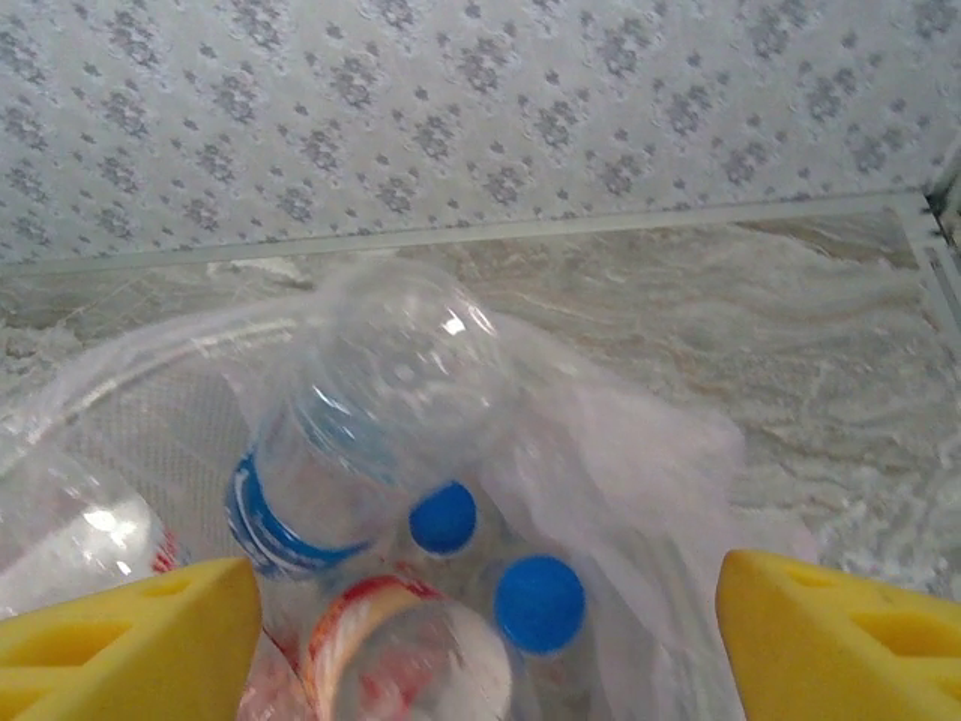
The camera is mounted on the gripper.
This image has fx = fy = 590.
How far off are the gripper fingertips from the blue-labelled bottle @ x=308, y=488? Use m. 0.126 m.
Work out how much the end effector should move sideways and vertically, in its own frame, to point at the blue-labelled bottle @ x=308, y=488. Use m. 0.061 m left, 0.055 m down.
